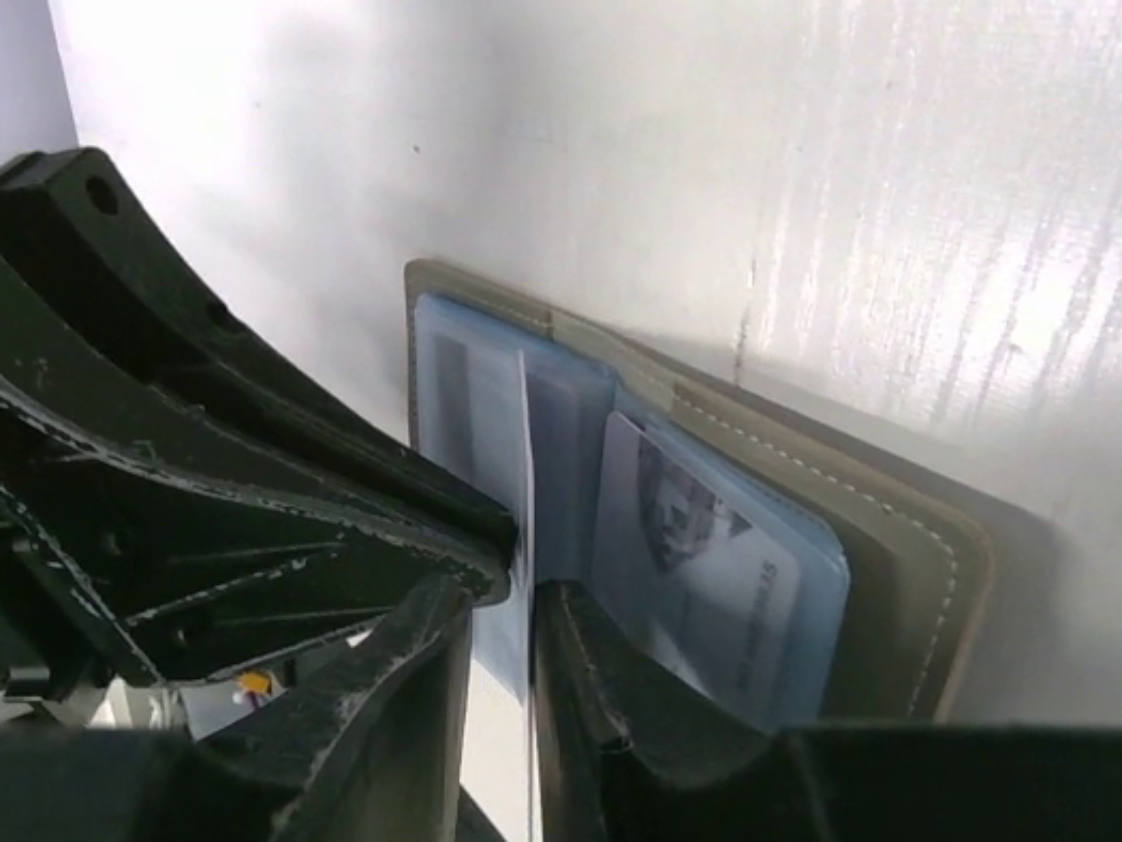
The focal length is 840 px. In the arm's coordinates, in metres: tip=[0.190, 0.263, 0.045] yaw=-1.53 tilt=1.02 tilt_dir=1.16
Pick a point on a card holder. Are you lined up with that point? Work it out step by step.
Card holder: at (920, 560)
Spot straight below the gripper: (635, 537)
Error right in the image ≈ 0.052 m
Error up in the image ≈ 0.021 m (measured in the arm's xy plane; from this camera angle, the point appears below the landing spot)
Image right, in the arm's axes = (cos(yaw), sin(yaw)) = (cos(-1.53), sin(-1.53)) = (0.041, -0.999)
Image up, in the arm's axes = (-sin(yaw), cos(yaw)) = (0.999, 0.041)
Move = error right × image right + error up × image up = 0.052 × (0.041, -0.999) + 0.021 × (0.999, 0.041) = (0.023, -0.051) m
Target = tip + move = (0.190, 0.263) + (0.023, -0.051) = (0.213, 0.212) m
Distance to move = √(0.023² + (-0.051)²) = 0.056 m
Lined up (within 0.02 m)? 0.056 ≥ 0.02, so no
